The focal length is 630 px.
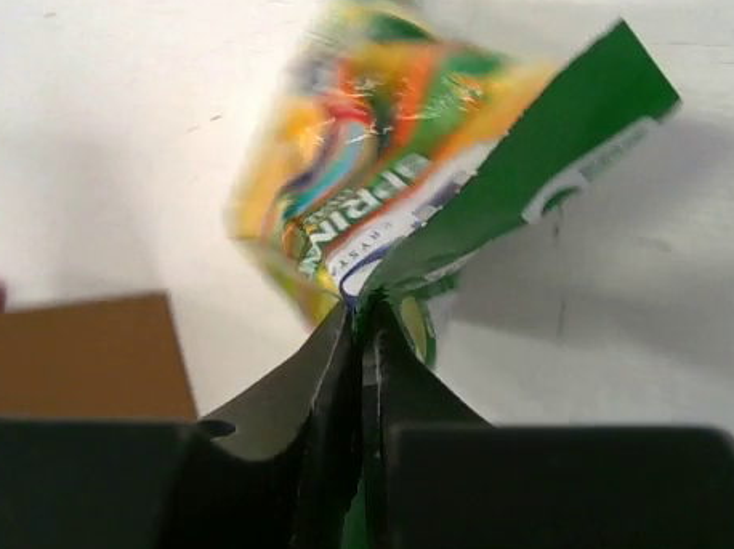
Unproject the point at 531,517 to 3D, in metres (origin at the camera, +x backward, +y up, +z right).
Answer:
(-0.031, -0.012, 0.008)

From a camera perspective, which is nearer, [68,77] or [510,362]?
[510,362]

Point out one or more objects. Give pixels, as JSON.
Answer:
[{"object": "yellow-green packet", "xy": [390, 173]}]

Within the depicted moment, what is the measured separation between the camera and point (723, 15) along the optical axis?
178 millimetres

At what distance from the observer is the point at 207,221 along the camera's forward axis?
308 millimetres

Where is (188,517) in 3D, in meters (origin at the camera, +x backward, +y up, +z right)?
(-0.036, -0.013, -0.010)

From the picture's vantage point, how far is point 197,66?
0.999ft

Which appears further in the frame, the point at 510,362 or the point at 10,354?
the point at 10,354

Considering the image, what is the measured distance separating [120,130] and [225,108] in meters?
0.080

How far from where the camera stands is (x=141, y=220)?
1.102 feet

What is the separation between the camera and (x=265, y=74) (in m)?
0.280

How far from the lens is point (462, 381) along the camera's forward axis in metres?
0.237

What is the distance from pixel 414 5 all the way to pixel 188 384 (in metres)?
0.209

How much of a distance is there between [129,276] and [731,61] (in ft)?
0.975

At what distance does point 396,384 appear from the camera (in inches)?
3.70

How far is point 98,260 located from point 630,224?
0.287 meters

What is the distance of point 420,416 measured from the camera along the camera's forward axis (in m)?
0.081
